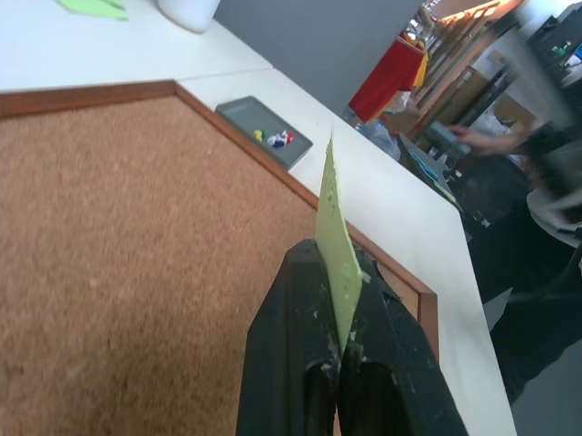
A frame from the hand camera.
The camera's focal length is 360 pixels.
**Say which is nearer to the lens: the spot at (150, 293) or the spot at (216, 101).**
spot at (150, 293)

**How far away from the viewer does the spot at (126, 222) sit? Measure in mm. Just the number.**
175

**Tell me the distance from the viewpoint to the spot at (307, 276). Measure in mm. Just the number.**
70

